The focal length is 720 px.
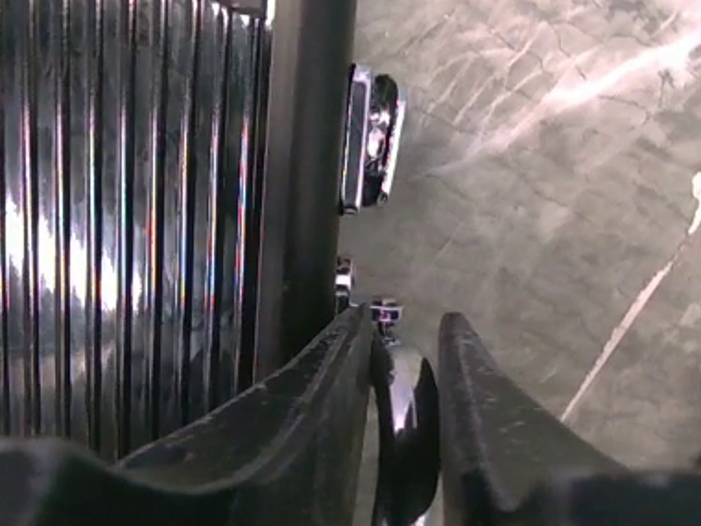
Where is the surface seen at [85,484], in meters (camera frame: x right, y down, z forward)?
(-0.013, 0.011, 0.037)

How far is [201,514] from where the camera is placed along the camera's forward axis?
47 millimetres

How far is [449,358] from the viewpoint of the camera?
113 mm

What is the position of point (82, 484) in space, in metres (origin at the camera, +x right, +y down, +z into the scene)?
(-0.013, 0.011, 0.036)

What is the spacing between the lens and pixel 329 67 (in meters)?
0.138

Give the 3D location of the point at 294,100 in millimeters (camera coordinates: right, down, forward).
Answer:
(-10, -31, 137)

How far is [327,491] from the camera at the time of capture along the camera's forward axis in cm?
9.1

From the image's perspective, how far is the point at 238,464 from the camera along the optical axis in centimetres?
7.6

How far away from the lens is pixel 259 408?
9.5cm

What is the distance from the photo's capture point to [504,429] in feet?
0.281

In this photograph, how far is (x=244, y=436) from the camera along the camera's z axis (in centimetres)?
8.5

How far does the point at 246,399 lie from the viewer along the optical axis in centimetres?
9.9
